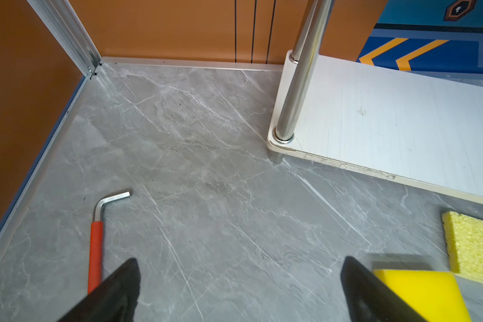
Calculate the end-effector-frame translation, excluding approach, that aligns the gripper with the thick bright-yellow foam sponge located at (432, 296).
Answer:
22.3 centimeters right and 16.2 centimeters down
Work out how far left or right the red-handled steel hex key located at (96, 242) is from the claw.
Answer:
19.0 centimeters left
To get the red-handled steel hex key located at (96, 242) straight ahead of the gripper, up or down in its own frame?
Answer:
down
